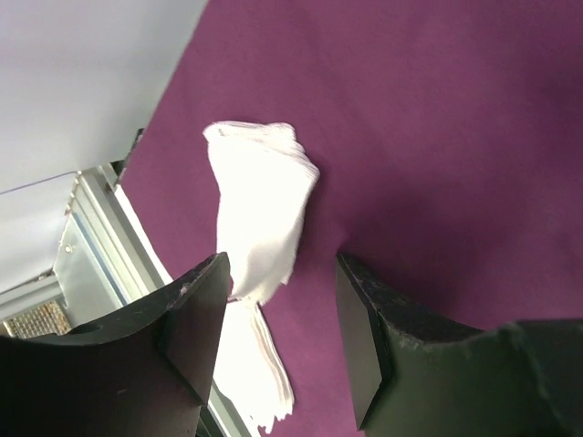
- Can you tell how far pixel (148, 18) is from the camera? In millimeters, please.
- 196 mm
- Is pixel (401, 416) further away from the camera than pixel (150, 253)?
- no
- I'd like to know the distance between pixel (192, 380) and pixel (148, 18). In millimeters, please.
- 191 mm
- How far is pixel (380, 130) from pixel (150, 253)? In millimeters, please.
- 214 mm
